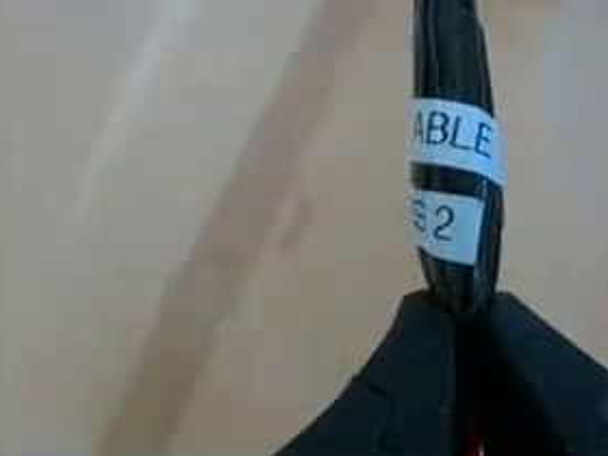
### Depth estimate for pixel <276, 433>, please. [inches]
That's 6.6 inches.

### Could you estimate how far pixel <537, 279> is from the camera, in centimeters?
It's roughly 17.0 centimeters from the lens.

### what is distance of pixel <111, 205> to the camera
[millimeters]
178 millimeters.

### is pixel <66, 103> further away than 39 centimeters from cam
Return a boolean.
false

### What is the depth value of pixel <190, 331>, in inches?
About 6.8 inches.

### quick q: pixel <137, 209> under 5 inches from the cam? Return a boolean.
false

